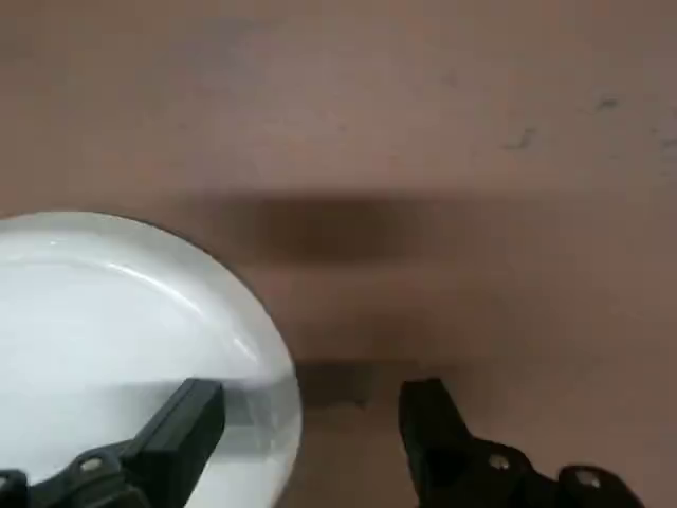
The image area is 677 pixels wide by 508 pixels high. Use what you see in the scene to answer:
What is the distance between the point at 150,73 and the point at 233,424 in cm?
14.3

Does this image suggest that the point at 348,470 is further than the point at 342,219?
Yes

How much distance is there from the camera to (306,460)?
0.19m

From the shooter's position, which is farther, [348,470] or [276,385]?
[348,470]

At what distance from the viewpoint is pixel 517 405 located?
0.624ft

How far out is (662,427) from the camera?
0.19m

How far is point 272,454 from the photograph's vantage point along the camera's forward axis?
0.560 feet

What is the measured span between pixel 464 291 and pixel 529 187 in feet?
0.17

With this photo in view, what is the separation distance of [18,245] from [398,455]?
0.595ft

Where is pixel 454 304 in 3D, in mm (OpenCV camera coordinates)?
(49, 20, 179)

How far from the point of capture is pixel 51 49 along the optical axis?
156 millimetres

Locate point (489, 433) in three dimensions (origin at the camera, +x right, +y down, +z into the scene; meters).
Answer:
(0.070, 0.083, 0.193)

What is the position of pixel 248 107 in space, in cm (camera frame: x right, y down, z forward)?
(-3.7, -6.0, 16.1)

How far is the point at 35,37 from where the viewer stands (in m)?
0.15

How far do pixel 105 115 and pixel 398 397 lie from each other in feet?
0.56

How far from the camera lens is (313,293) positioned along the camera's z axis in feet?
0.58

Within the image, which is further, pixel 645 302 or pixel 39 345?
pixel 645 302

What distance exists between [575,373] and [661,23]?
0.485 feet

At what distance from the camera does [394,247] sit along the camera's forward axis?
173 millimetres

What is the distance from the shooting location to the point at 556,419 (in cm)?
19.2

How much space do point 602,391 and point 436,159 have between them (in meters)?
0.13
